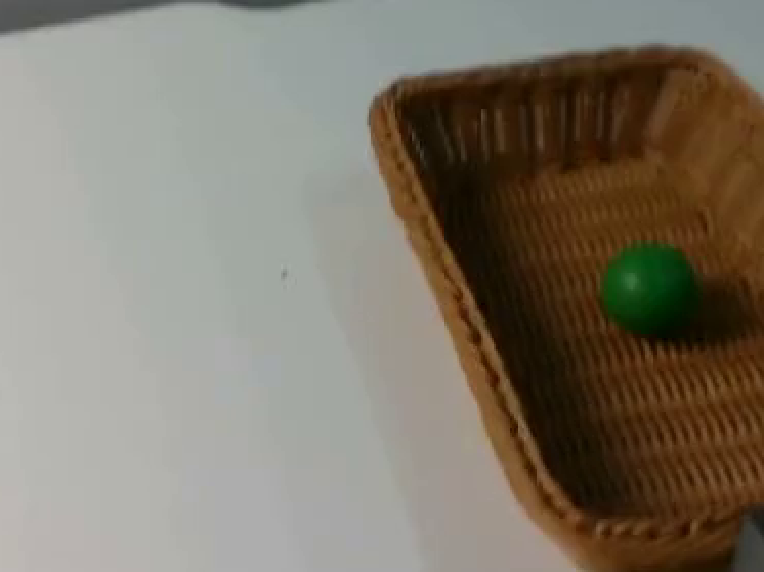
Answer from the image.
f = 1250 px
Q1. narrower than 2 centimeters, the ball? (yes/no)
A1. No.

